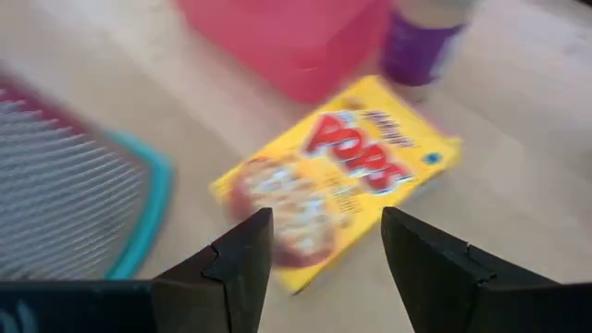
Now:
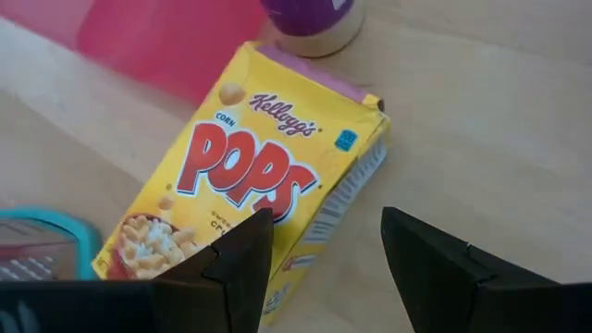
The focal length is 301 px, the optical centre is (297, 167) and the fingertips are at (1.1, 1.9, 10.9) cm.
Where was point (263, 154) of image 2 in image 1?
[373, 148]
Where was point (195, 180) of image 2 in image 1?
[316, 149]
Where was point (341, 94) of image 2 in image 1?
[434, 130]
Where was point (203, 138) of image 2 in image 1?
[328, 123]
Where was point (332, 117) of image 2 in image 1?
[426, 141]
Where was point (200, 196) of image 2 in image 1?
[319, 160]
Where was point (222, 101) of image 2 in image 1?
[348, 104]
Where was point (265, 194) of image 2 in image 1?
[370, 173]
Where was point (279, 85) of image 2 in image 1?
[394, 110]
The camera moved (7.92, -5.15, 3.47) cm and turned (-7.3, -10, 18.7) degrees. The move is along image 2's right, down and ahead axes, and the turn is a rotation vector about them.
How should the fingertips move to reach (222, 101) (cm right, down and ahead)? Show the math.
Match in image 1: (348, 104)
Lens distortion: small
With the camera's turn undone = (348, 104) rotated by (7.3, 10, -18.7) degrees = (375, 36)
Shift in x = 375 - 222 = 153 px
Pixels from centre = 375 - 297 = 78 px
Depth = (focal length × move right - pixels from centre × move ahead) / shift = (301 × 7.92 - 78 × 3.47) / 153 = (2383.92 - 270.66) / 153 = 2113.26 / 153 = 13.8 cm
Right of the camera = (x - centre x) × depth / focal length = (222 - 297) × 13.8 / 301 = -3.4 cm
Down from the camera = (y - centre y) × depth / focal length = (101 - 167) × 13.8 / 301 = -3.0 cm
Offset = (right, down, depth) - fingertips = (-3.4, -3.0, 13.8) - (1.1, 1.9, 10.9) = (-4.5, -4.9, 2.9) cm
Between the fingers? no
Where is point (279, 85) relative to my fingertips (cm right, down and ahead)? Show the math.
Match in image 1: (394, 110)
Lens distortion: small
With the camera's turn undone = (394, 110) rotated by (7.3, 10, -18.7) degrees = (427, 23)
Shift in x = 427 - 279 = 148 px
Pixels from centre = 427 - 297 = 130 px
Depth = (focal length × move right - pixels from centre × move ahead) / shift = (301 × 7.92 - 130 × 3.47) / 148 = (2383.92 - 451.1) / 148 = 1932.82 / 148 = 13.1 cm
Right of the camera = (x - centre x) × depth / focal length = (279 - 297) × 13.1 / 301 = -0.8 cm
Down from the camera = (y - centre y) × depth / focal length = (85 - 167) × 13.1 / 301 = -3.6 cm
Offset = (right, down, depth) - fingertips = (-0.8, -3.6, 13.1) - (1.1, 1.9, 10.9) = (-1.9, -5.5, 2.2) cm
Between the fingers? no
